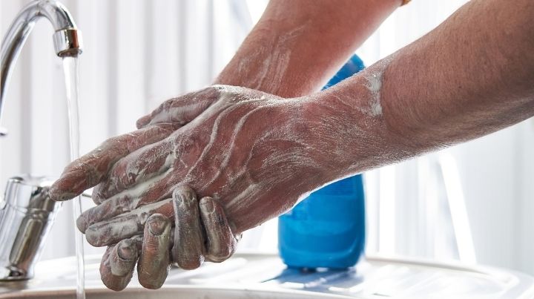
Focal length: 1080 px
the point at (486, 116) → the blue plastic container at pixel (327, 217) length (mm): 327
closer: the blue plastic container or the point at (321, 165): point at (321, 165)
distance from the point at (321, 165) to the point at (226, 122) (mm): 77
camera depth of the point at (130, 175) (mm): 802
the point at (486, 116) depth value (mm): 708
